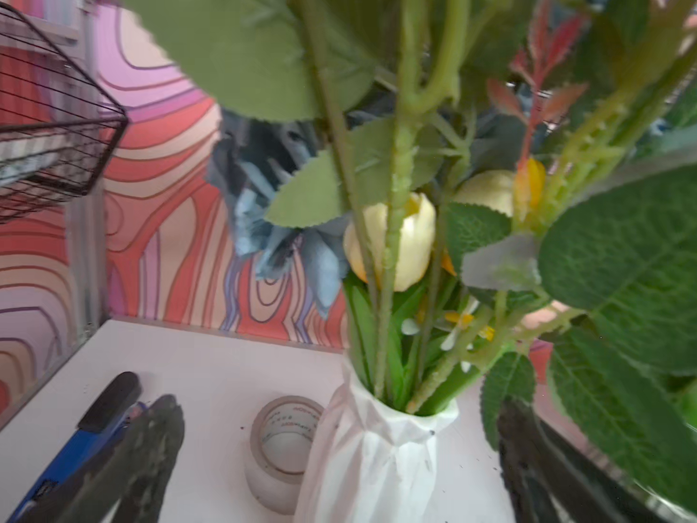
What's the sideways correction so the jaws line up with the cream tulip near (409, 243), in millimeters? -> right: 27 millimeters
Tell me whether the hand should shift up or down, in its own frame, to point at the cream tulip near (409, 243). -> up
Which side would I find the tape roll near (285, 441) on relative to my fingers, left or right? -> left
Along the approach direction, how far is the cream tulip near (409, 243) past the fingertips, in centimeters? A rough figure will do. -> about 4 centimeters
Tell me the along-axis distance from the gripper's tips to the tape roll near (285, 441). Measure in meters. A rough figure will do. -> about 0.18 meters
